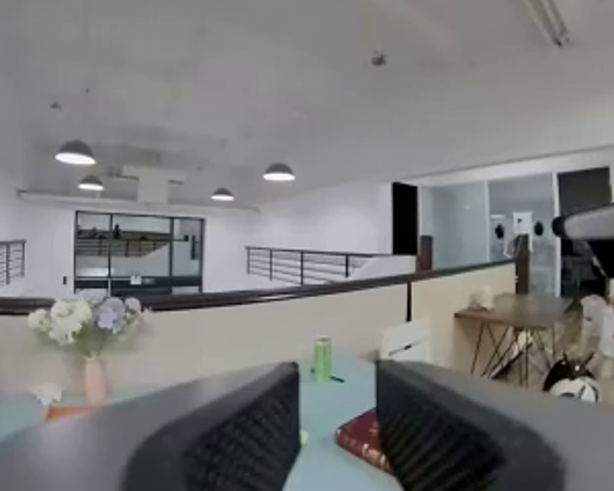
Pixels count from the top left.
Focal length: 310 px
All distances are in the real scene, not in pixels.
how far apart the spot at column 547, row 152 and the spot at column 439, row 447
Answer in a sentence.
Measured point to point, the spot at column 547, row 152 and the spot at column 439, row 447 are 386 cm apart.
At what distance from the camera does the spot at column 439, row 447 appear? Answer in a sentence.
The estimated depth of the spot at column 439, row 447 from the camera is 7 cm.
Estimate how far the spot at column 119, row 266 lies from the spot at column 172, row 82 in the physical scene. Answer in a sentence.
Going straight from the spot at column 172, row 82 to the spot at column 119, row 266 covers 435 cm.
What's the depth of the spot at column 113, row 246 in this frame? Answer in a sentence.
The distance between the lens and the spot at column 113, row 246 is 625 cm.
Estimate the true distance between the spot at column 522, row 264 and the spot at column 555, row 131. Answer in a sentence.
From the spot at column 522, row 264 to the spot at column 555, row 131 it is 153 cm.
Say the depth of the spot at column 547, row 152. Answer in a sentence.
From the lens, the spot at column 547, row 152 is about 271 cm away.
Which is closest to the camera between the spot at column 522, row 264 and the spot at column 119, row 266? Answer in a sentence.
Depth-wise, of the spot at column 522, row 264 and the spot at column 119, row 266, the nearer is the spot at column 522, row 264.
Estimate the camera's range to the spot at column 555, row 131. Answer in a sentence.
Seen from the camera, the spot at column 555, row 131 lies at a depth of 262 cm.
